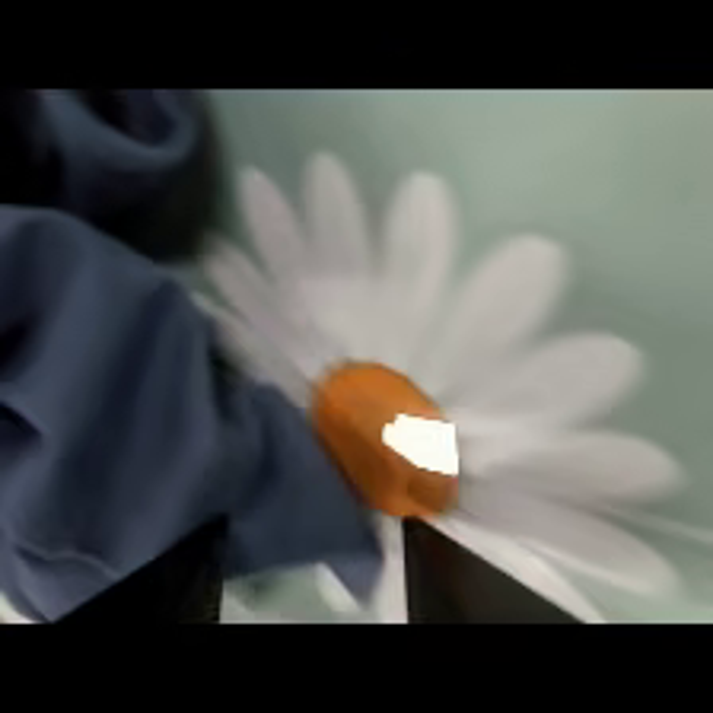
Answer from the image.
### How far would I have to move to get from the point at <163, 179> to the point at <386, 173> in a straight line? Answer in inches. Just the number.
2.3

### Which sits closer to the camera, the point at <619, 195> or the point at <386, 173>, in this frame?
point at <619, 195>

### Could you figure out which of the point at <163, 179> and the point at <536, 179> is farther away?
point at <163, 179>

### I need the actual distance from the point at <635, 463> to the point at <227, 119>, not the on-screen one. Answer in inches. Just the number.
4.2

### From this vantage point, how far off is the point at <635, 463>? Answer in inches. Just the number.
5.2

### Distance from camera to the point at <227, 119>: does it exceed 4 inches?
yep

